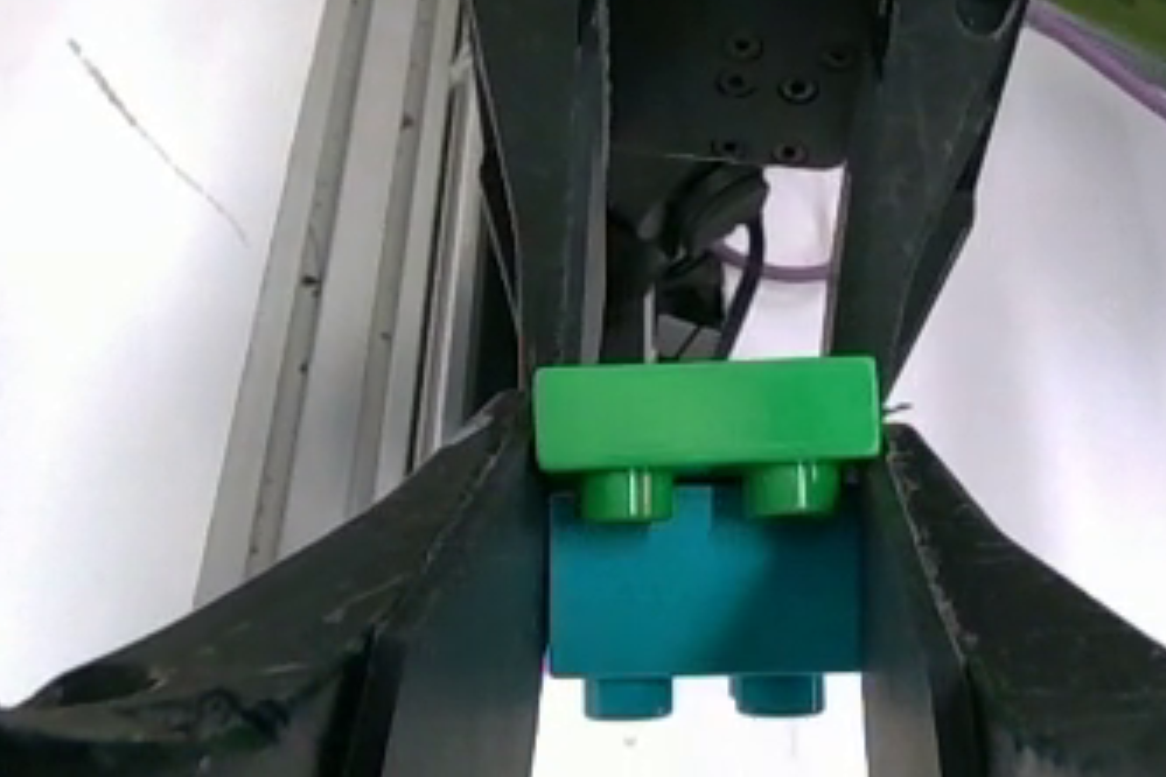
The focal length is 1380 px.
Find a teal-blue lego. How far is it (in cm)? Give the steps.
Pixel: (705, 593)
Edge pixels: (705, 484), (705, 673)
Apparent size = 673 - 484 = 189 px
Real size ≈ 1.8 cm
Depth = focal length · real size / apparent size = 1380 · 1.8 / 189 = 13.1 cm
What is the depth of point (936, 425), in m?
0.637
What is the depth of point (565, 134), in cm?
17.3
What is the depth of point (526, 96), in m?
0.172
